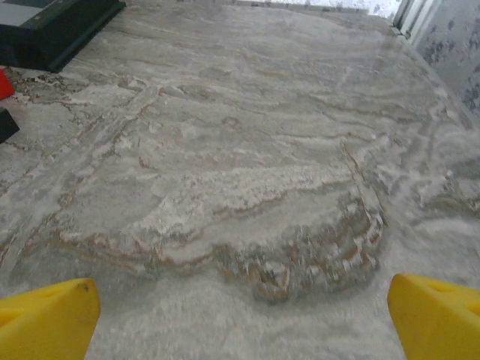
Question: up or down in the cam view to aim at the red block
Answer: up

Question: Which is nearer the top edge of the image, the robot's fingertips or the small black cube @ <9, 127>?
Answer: the small black cube @ <9, 127>

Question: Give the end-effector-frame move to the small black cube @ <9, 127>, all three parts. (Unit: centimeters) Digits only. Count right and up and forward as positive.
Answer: -17.2, 1.6, 14.3

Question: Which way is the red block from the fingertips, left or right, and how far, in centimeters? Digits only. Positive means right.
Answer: -19.7

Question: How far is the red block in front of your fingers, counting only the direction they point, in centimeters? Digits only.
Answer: 18.5

